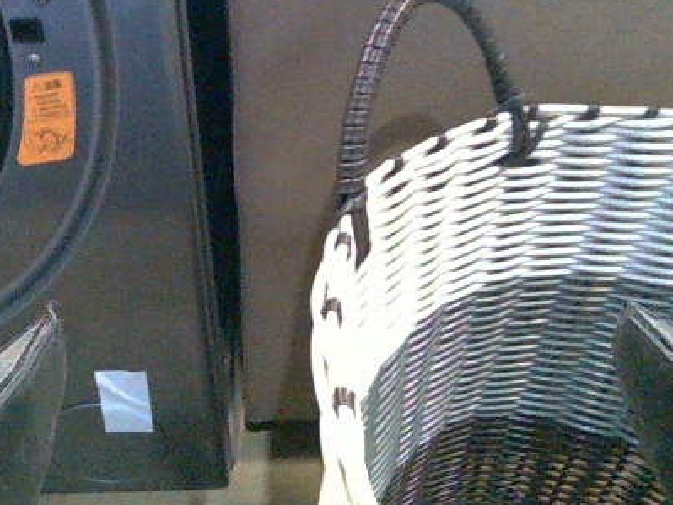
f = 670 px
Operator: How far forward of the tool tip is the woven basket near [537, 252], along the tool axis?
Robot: 10.3 in or so.
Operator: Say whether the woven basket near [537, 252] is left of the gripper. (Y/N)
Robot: N
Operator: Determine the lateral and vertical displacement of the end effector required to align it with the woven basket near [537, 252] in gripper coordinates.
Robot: Move 6.2 in to the right and 7.1 in down.
